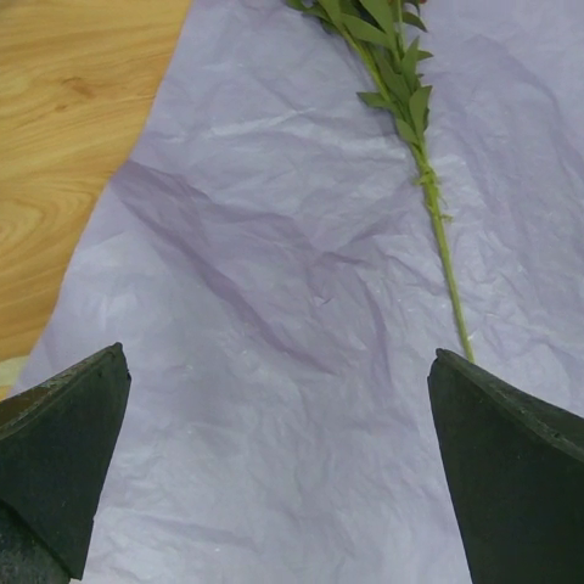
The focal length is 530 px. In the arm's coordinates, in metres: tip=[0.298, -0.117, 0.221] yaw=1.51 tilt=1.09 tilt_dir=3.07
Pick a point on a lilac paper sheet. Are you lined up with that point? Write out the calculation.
Lilac paper sheet: at (253, 267)
Where the gripper would land, going straight down: (269, 382)
Gap right in the picture ≈ -0.011 m
Gap up in the picture ≈ 0.074 m
Picture right, in the arm's axes = (cos(yaw), sin(yaw)) = (cos(1.51), sin(1.51)) = (0.061, 0.998)
Picture up, in the arm's axes = (-sin(yaw), cos(yaw)) = (-0.998, 0.061)
Move = gap right · picture right + gap up · picture up = -0.011 · (0.061, 0.998) + 0.074 · (-0.998, 0.061) = (-0.075, -0.006) m
Goal = tip + move = (0.298, -0.117) + (-0.075, -0.006) = (0.223, -0.123) m
Length of the move = √((-0.075)² + (-0.006)²) = 0.075 m
Lined up (within 0.02 m)? 0.075 ≥ 0.02, so no
